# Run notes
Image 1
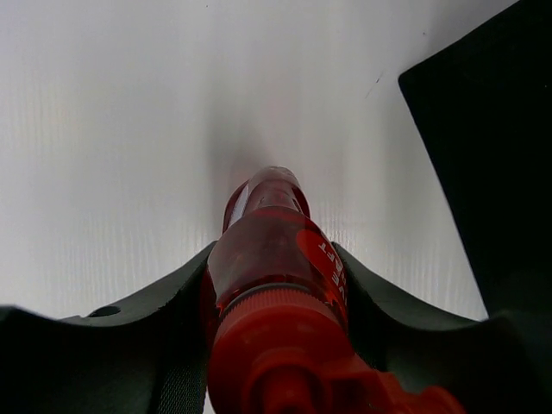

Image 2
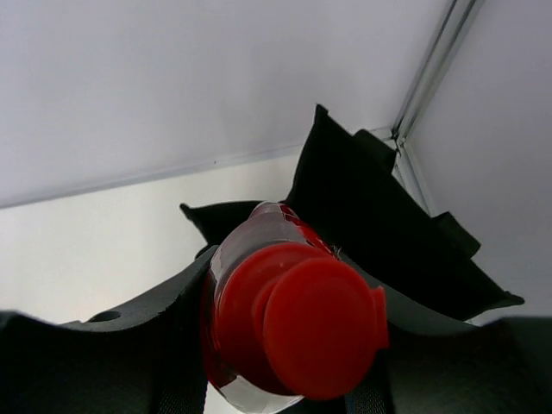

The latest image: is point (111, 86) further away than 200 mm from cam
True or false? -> true
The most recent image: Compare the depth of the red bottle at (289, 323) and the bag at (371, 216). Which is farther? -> the bag
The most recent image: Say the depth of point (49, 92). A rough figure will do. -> 445 mm
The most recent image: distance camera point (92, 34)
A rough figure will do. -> 384 mm
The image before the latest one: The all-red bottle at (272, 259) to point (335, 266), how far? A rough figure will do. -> 24 mm
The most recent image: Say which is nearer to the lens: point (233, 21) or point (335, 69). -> point (233, 21)
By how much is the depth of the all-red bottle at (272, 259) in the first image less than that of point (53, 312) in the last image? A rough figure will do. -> 491 mm
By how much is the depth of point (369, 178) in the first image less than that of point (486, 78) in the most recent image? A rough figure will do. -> 185 mm
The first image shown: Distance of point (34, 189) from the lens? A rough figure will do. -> 237 mm
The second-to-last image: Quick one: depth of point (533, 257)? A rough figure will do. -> 254 mm
